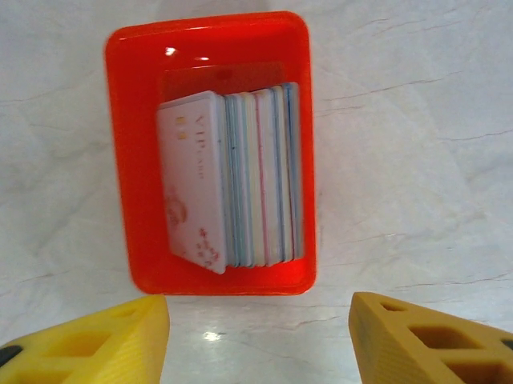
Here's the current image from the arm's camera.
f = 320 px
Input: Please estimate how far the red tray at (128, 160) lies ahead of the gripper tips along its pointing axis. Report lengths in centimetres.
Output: Approx. 8.1 centimetres
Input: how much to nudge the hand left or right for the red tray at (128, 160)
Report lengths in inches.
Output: Left 2.5 inches
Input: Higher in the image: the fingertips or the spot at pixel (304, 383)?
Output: The fingertips
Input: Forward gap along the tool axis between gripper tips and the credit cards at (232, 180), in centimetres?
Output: Approx. 7.1 centimetres
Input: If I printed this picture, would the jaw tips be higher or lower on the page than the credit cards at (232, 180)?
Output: Lower
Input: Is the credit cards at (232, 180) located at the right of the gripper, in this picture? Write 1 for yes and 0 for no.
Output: 0
